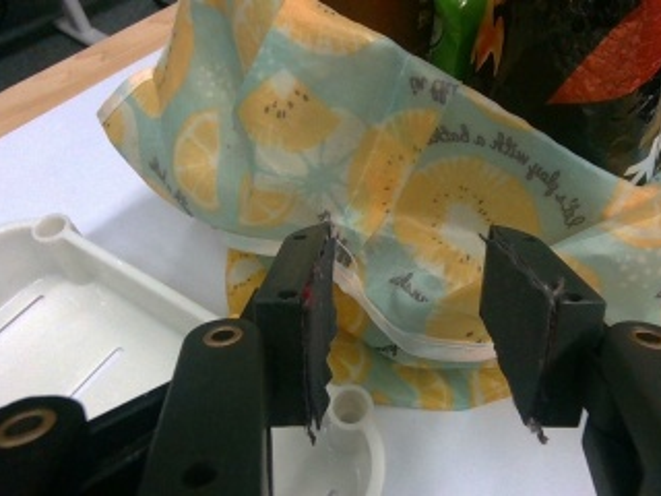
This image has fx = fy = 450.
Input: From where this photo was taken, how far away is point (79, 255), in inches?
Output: 8.7 in
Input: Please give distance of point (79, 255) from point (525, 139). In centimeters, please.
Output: 20.1 cm
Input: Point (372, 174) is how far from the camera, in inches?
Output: 5.3 in
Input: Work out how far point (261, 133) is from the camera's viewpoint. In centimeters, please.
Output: 13.5 cm
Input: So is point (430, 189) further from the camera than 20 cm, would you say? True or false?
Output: false
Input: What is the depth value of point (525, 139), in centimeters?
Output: 11.5 cm
